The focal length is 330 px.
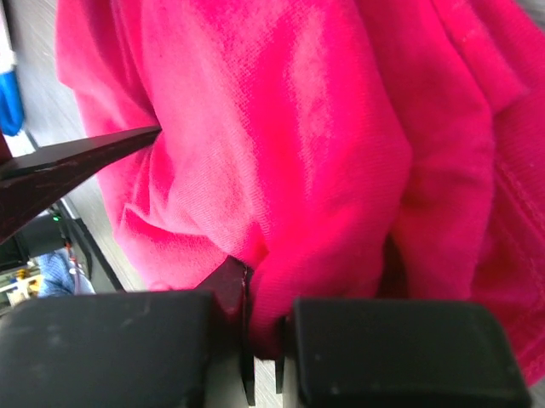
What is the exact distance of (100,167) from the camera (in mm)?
155

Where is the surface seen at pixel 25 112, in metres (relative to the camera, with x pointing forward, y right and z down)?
(0.560, -0.422, -0.155)

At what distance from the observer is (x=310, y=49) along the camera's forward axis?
0.083 m

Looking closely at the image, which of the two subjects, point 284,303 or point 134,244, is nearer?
point 284,303

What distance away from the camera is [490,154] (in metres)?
0.084

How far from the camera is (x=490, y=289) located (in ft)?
0.307

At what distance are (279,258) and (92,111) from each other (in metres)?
0.178

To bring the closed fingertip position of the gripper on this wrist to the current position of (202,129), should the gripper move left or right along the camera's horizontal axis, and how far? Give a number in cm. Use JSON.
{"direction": "left", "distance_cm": 2.4}

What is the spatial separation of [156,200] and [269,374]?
127 millimetres

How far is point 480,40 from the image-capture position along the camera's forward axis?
0.080 meters

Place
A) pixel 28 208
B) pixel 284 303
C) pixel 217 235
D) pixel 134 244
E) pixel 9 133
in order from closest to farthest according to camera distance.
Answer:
pixel 284 303
pixel 217 235
pixel 28 208
pixel 134 244
pixel 9 133

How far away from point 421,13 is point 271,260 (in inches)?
2.90

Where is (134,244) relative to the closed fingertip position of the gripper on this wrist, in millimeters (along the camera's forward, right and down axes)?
(22, -69, 3)

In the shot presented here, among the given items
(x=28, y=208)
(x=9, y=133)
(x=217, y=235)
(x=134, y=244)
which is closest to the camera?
(x=217, y=235)

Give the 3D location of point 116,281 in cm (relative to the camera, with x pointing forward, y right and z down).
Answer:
(45.1, -21.4, 10.7)

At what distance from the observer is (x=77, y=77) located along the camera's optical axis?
0.625 feet

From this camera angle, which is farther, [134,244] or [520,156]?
[134,244]

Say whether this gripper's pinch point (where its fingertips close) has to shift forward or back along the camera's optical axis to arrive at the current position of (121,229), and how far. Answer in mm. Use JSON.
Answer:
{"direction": "forward", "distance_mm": 33}

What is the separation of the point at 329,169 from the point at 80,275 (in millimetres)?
635

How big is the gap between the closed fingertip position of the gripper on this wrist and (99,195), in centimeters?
29.1

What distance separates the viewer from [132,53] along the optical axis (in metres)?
0.159

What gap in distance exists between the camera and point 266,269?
85mm

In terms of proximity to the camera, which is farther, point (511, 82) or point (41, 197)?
point (41, 197)

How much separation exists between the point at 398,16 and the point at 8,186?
144mm

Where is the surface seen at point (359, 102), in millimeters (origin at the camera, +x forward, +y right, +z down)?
(80, 21, -24)

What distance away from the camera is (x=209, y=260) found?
0.138m

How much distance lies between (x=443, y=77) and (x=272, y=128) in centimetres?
4.6
